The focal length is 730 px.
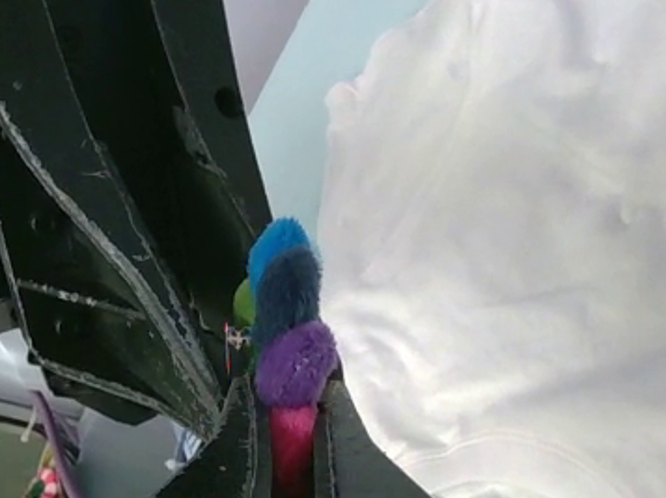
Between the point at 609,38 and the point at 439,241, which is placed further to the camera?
the point at 439,241

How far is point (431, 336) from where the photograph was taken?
1.283ft

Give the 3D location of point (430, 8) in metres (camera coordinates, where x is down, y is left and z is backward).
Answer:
(-0.158, -0.063, -0.498)

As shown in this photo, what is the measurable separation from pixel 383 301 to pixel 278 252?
315mm

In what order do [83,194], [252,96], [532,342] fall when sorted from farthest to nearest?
[252,96] → [532,342] → [83,194]

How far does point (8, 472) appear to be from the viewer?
0.82 metres

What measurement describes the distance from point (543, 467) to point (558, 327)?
0.06m

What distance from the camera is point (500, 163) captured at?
0.40 meters

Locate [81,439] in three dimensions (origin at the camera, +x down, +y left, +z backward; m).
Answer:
(0.215, 0.284, -0.796)

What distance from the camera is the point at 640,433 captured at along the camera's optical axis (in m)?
0.28

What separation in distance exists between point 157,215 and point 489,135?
252 mm

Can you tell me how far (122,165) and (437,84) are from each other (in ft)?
1.01

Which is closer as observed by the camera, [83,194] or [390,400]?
[83,194]

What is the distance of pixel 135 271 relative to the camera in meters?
0.16

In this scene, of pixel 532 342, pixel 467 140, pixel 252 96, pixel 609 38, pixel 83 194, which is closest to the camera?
pixel 83 194

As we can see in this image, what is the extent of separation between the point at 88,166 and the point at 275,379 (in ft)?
0.26

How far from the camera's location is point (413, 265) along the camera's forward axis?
0.43 meters

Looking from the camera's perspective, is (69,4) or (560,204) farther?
(560,204)

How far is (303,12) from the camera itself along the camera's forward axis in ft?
2.46

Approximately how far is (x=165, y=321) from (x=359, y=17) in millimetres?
497

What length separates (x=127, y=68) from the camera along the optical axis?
19.8cm

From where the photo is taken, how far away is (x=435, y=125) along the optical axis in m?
0.46

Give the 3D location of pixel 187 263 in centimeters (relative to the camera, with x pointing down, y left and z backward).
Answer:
(0.5, 4.2, -20.8)
